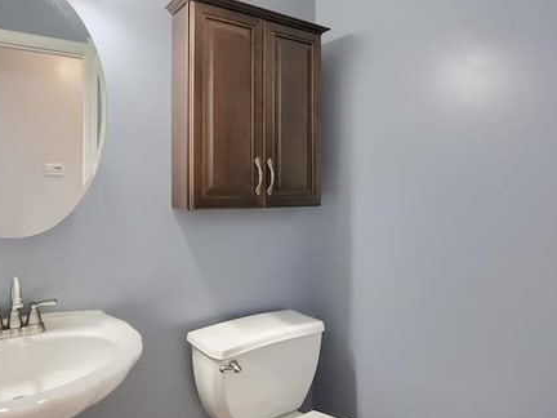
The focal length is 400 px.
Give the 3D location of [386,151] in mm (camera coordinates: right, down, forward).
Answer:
(420, -229, 1600)

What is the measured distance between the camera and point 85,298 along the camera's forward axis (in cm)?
130

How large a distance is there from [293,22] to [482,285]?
116 centimetres

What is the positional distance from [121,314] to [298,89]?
42.5 inches

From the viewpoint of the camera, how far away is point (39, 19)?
1.19 metres

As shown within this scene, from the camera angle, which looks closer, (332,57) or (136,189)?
(136,189)

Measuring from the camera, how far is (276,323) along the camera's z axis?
1613mm

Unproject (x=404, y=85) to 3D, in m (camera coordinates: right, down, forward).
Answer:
(0.47, -0.47, 1.53)

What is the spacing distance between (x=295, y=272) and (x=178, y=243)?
0.61 metres

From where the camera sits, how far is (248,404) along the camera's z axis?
1.49 metres

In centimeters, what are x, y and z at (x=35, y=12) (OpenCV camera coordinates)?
(-77, -62, 118)

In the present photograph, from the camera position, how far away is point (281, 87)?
1.54 meters

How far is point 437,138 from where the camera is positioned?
1443mm

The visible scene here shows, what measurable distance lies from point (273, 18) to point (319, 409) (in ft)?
5.65

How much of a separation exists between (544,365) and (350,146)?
990mm

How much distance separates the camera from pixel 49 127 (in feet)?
4.04

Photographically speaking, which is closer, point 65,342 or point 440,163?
point 65,342

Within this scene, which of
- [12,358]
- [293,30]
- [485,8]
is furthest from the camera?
[293,30]

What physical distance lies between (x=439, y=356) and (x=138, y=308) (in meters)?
1.07

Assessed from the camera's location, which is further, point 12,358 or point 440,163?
point 440,163

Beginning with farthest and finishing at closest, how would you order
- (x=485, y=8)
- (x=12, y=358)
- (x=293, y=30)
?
(x=293, y=30), (x=485, y=8), (x=12, y=358)

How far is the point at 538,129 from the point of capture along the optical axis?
3.96 feet

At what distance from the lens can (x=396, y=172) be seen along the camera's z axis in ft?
5.14
